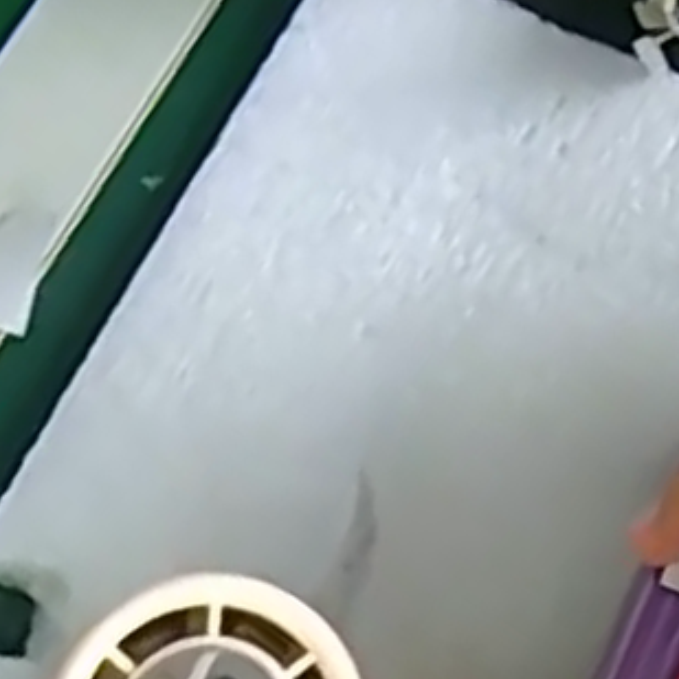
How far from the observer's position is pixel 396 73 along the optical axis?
0.363m

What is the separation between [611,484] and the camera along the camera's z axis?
12.88 inches

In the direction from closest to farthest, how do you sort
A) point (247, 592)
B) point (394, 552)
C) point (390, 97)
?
point (247, 592) → point (394, 552) → point (390, 97)

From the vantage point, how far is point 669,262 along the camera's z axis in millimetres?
344

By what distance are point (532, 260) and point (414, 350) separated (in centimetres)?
3.5

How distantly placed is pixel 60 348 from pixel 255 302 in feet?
0.157

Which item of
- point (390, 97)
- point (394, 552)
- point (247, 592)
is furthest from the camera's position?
point (390, 97)

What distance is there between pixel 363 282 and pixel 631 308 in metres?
0.062

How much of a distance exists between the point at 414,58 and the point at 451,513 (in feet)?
0.367

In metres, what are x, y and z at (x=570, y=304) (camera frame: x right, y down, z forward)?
(0.053, -0.008, 0.343)

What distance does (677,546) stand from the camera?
0.295 metres

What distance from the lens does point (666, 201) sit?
34.7 centimetres

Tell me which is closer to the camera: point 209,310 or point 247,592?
point 247,592

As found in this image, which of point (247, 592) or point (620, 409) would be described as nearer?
point (247, 592)

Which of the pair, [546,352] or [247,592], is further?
[546,352]

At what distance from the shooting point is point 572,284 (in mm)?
345

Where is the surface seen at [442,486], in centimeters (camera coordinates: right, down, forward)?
(2.3, 3.2, 33.1)

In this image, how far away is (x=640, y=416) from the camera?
33.1cm

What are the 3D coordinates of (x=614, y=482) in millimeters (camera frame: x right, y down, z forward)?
(60, 31, 327)

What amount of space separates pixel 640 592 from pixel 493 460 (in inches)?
1.84

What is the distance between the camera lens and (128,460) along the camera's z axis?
13.07 inches

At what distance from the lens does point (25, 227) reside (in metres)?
0.360

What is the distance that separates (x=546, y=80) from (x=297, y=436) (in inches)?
4.14
